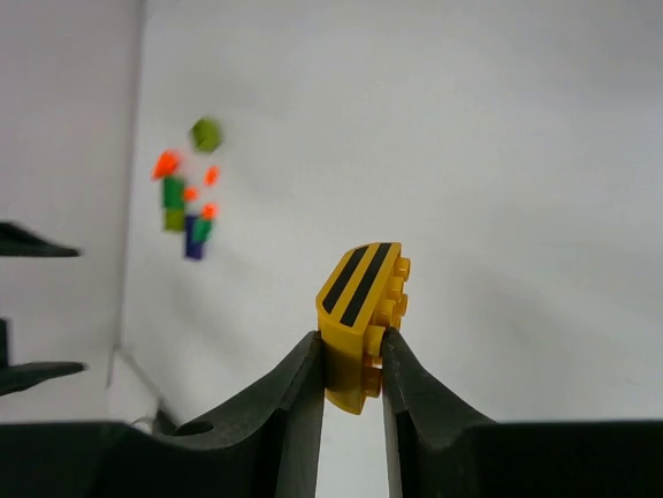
Can I get the width of the lime-green brick @ <205, 133>?
39 millimetres.
What distance separates the lime-green brick @ <205, 133> from the camera?
561 millimetres.
